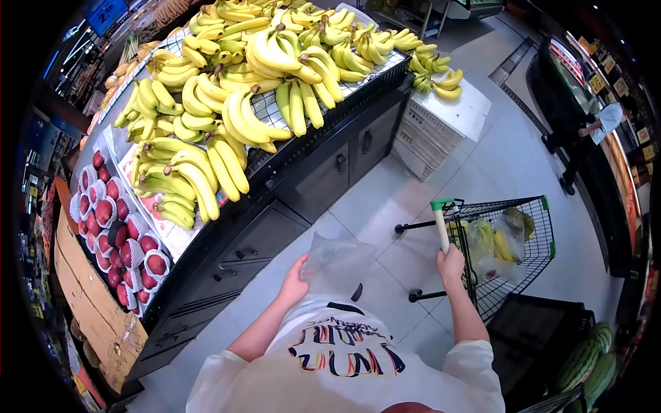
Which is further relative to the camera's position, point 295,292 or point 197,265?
point 197,265

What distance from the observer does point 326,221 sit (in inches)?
61.37

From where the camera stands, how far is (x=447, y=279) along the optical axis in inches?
19.35

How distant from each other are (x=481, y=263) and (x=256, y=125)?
1.150 m

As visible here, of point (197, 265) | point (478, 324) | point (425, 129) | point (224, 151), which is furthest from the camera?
point (425, 129)

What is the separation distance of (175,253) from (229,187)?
354 mm

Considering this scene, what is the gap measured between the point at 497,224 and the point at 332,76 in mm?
1099

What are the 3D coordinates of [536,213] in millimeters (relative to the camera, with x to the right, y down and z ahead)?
(1170, 30, 879)

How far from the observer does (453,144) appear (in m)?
0.996

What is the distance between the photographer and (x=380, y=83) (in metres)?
0.726

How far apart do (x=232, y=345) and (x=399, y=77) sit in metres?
1.078

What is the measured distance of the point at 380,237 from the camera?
1.482m

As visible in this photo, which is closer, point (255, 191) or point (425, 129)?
point (255, 191)

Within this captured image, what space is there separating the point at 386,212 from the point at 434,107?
0.861m

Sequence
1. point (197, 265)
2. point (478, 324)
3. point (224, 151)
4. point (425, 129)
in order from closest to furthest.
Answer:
point (478, 324)
point (224, 151)
point (197, 265)
point (425, 129)

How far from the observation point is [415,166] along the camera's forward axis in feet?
4.907

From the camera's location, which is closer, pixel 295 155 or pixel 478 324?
pixel 478 324

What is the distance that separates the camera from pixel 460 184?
1.700 meters

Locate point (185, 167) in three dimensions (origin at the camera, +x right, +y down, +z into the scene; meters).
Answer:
(-0.464, -0.120, 0.492)

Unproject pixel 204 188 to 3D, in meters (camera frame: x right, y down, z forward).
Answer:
(-0.399, -0.058, 0.514)

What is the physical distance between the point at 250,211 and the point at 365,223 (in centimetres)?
99.5

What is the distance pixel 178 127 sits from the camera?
0.507 meters

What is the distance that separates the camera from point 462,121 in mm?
901
